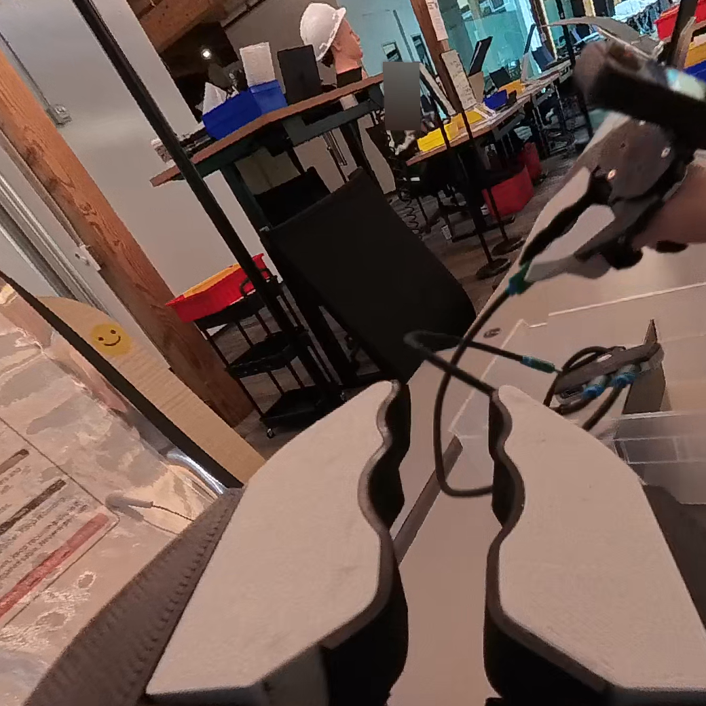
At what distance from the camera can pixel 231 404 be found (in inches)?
129.86

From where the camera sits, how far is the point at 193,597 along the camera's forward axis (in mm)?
75

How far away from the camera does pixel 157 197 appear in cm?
556.8

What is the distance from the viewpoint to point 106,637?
0.072 m

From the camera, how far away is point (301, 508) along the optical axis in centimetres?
8.9

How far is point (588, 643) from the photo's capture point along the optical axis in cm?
5.9

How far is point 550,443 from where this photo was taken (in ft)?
0.320

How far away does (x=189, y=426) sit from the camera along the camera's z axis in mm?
430

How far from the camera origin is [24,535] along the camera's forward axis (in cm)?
34.2
